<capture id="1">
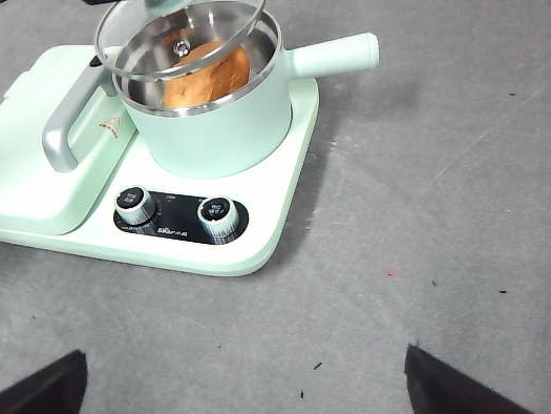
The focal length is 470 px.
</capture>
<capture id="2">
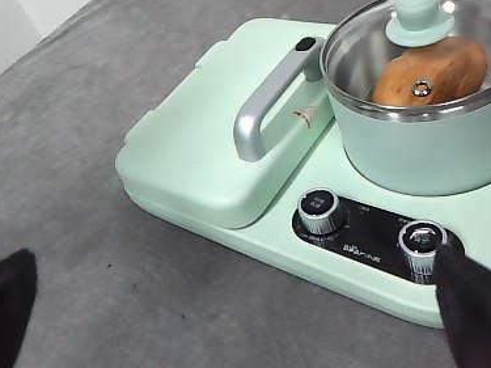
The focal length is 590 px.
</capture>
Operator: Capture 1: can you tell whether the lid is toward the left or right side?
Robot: Left
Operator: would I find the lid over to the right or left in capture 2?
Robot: Right
